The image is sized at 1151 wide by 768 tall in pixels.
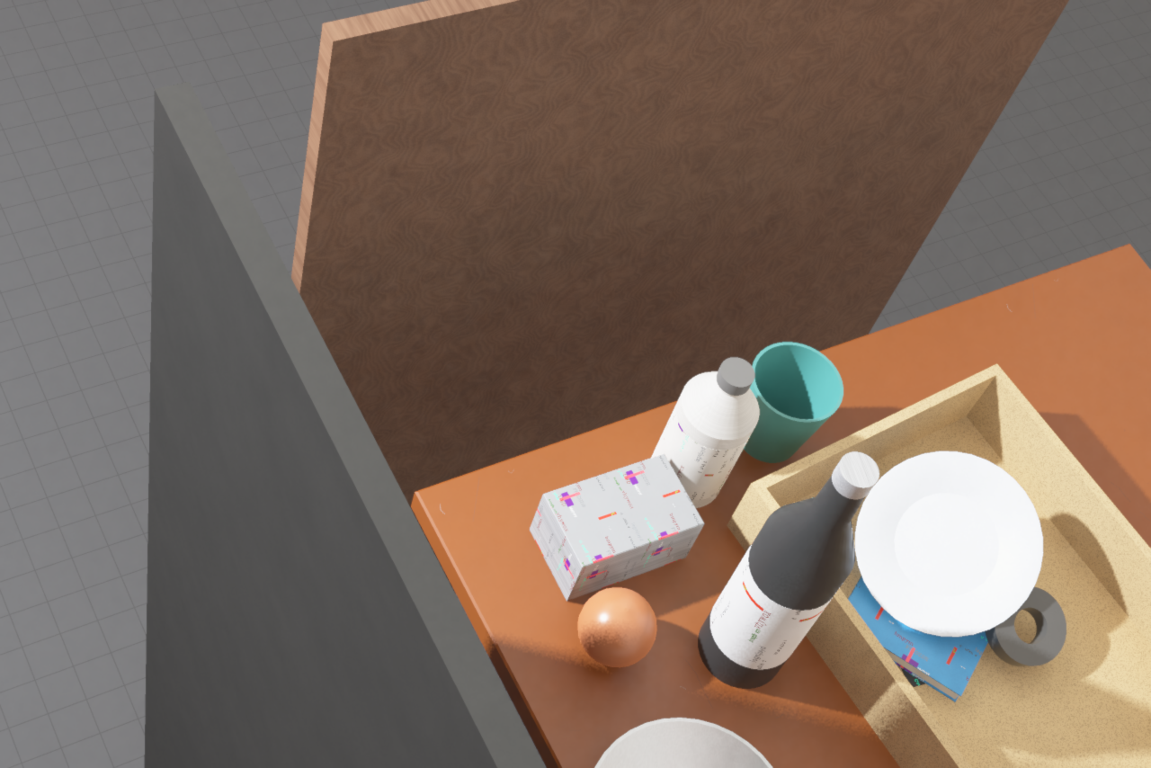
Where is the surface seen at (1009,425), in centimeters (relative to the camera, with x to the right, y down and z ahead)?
(41.0, 4.0, 162.6)

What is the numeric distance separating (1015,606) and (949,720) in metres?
0.116

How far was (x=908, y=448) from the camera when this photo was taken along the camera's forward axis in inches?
64.48

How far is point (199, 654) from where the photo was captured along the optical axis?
131.2 centimetres

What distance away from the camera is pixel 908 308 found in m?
2.581

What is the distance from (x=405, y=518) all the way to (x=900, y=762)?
0.759 meters

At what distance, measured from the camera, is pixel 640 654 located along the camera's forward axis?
1413 millimetres

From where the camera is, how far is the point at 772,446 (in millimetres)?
1566

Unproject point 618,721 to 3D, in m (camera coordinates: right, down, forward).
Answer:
(0.035, 0.279, 1.420)

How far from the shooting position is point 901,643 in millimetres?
1499

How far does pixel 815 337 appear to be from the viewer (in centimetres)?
227.5

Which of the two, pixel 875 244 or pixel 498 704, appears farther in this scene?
pixel 875 244

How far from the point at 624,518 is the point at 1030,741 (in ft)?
1.327

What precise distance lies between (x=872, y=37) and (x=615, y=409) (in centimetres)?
62.9

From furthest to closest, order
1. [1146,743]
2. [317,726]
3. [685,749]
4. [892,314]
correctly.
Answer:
[892,314] → [1146,743] → [685,749] → [317,726]

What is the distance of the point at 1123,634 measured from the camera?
1571mm

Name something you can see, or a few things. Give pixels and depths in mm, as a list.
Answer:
- bottle (786, 579): 1311 mm
- cup (792, 394): 1606 mm

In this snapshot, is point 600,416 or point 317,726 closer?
point 317,726
